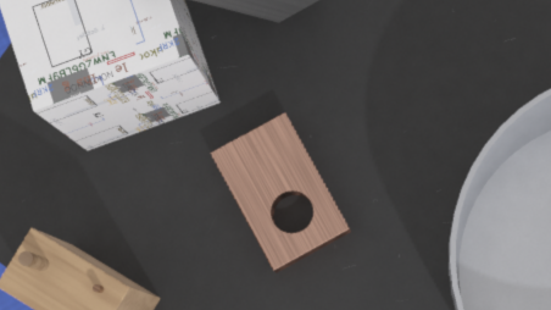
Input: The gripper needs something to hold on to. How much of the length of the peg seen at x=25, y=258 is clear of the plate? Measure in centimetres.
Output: 3
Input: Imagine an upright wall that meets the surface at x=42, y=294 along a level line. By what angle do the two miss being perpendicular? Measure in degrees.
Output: 0
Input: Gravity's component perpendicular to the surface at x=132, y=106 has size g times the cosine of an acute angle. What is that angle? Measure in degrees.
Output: 90
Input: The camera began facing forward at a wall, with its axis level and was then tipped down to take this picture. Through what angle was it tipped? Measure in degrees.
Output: 77
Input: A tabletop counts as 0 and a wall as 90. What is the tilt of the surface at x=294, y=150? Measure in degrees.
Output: 0
